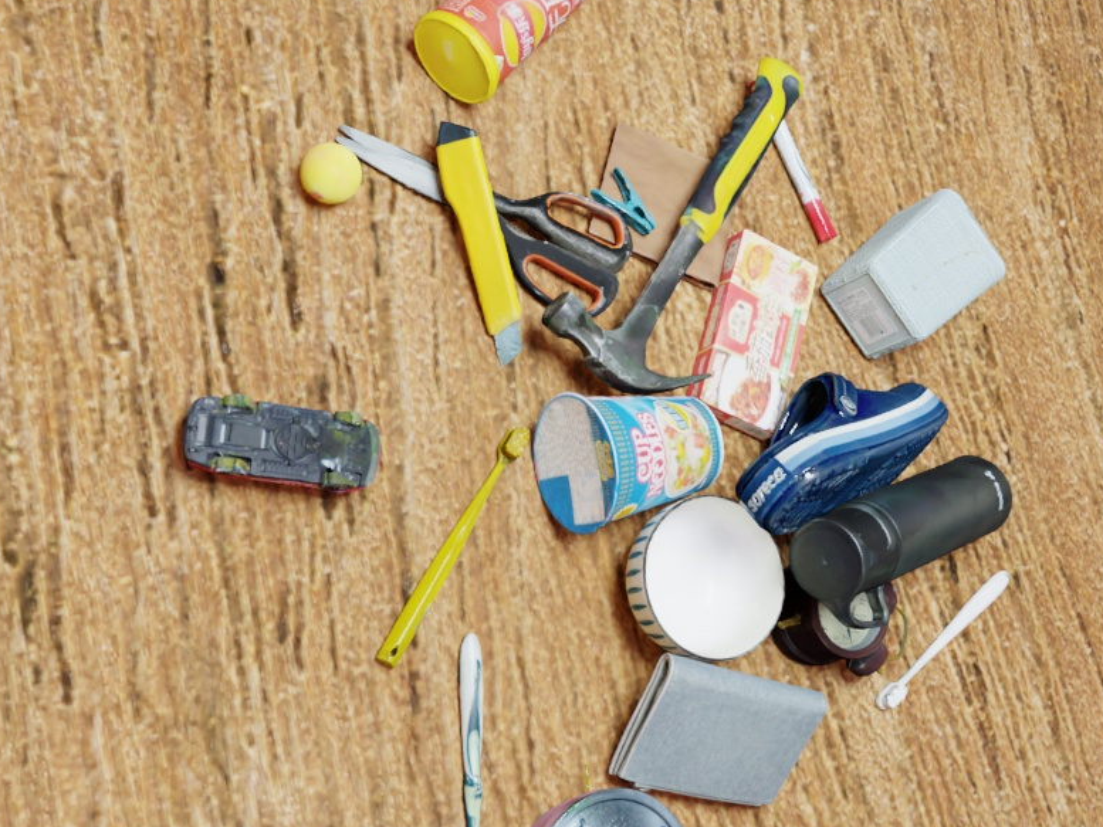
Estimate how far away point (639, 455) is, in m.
0.869
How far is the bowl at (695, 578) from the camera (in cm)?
93.0
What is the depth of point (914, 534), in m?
0.947
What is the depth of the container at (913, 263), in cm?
107.0
